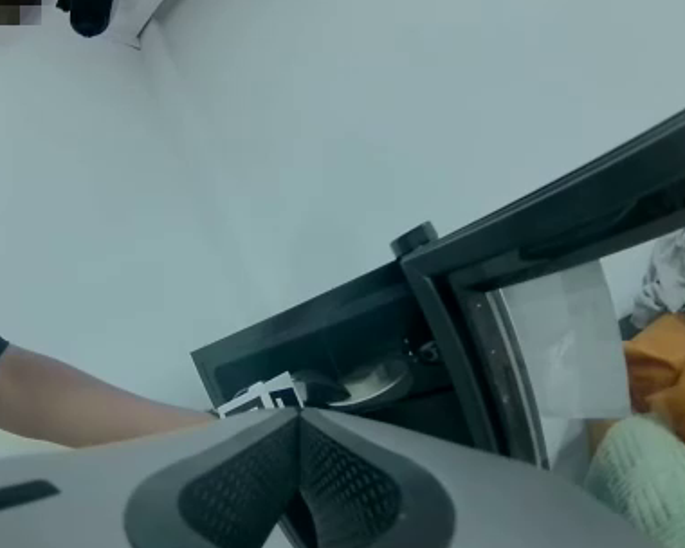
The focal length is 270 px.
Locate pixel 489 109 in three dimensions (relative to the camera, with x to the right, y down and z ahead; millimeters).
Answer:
(387, -422, 614)

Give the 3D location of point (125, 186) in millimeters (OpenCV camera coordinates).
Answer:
(-693, -291, 699)

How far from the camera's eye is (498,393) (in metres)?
0.17

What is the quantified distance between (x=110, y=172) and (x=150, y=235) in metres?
0.26

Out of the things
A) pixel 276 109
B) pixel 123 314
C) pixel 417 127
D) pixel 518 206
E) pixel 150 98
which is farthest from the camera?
pixel 150 98

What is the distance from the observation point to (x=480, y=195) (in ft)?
2.16

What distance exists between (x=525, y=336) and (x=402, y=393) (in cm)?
25.1

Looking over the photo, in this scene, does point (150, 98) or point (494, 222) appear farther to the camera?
point (150, 98)

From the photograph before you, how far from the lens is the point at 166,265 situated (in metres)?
0.74

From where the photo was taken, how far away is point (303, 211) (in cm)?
81.3

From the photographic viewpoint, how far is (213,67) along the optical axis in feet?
2.85

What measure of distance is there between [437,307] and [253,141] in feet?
2.93

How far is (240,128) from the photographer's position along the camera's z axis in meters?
0.85

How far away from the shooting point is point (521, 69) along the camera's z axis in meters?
0.56

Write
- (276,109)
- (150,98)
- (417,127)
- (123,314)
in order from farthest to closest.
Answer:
(150,98), (276,109), (417,127), (123,314)

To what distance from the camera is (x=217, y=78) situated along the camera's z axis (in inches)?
34.08

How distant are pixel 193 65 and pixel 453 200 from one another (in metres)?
1.17

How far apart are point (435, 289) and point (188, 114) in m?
1.21

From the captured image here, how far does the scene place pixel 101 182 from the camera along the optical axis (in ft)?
2.05

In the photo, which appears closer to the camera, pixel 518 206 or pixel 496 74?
pixel 518 206

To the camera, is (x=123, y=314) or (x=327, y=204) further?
(x=327, y=204)

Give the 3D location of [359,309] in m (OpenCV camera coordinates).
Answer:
(0.017, 0.034, 0.266)

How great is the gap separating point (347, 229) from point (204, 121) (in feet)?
2.38
